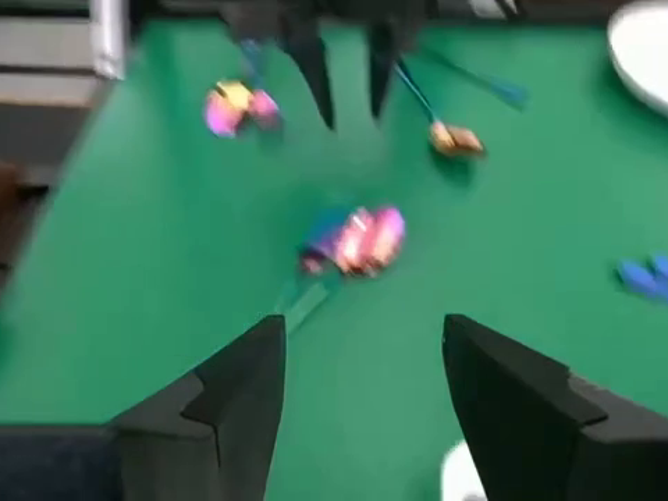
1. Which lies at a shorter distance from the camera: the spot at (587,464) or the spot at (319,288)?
spot at (587,464)
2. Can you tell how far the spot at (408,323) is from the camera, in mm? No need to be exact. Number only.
318
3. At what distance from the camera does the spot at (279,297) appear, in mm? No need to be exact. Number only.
328
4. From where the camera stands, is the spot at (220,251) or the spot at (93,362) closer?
spot at (93,362)
